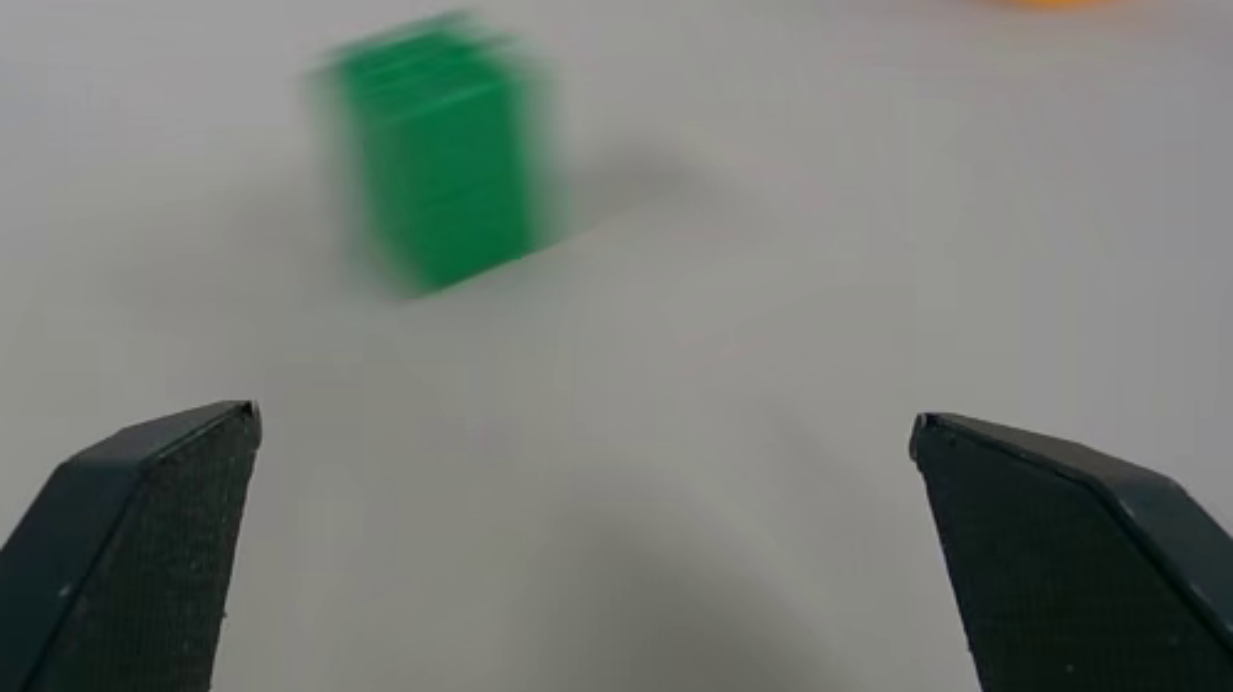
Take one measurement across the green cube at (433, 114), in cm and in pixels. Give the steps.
Real span ≈ 5.2 cm
Endpoints: (405, 24), (482, 270)
Apparent span = √((482 − 405)² + (270 − 24)²) = 258 px
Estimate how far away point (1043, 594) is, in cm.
7.8
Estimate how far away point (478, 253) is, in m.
0.187
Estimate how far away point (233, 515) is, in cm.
9.6
